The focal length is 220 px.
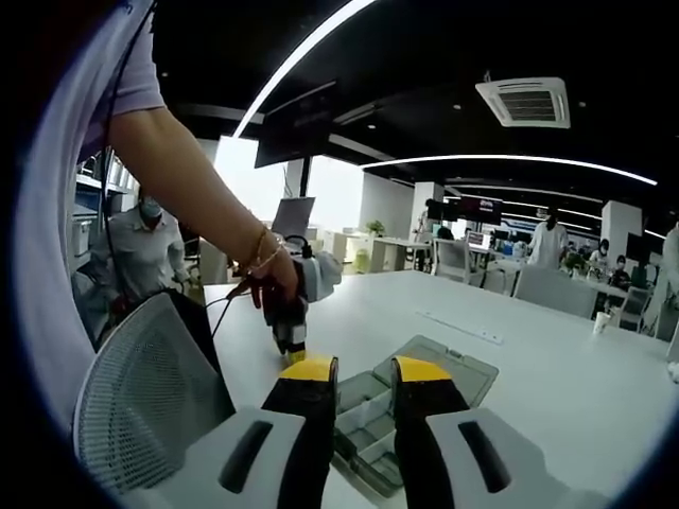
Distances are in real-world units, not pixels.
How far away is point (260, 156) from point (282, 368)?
1.139 m

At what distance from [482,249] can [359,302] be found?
250.8cm

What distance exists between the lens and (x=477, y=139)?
2.919 metres

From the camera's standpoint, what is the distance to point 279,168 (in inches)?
162.76

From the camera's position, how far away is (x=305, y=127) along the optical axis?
83.7 cm

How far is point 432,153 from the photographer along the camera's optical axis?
4.174 metres

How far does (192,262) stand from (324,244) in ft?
9.586

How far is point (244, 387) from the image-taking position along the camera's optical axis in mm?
269

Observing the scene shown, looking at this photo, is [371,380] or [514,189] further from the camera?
[514,189]

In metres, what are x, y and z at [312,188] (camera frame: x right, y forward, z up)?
(-0.989, 4.782, 1.580)

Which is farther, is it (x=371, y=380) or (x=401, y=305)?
(x=401, y=305)

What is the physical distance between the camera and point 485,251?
260.3cm

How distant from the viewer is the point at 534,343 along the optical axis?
462 millimetres

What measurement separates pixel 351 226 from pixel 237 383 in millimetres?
5339

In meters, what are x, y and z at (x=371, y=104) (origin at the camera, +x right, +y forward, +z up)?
(0.222, 2.684, 2.240)

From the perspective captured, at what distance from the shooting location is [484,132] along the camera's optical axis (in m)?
2.589

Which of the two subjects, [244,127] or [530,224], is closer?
[244,127]
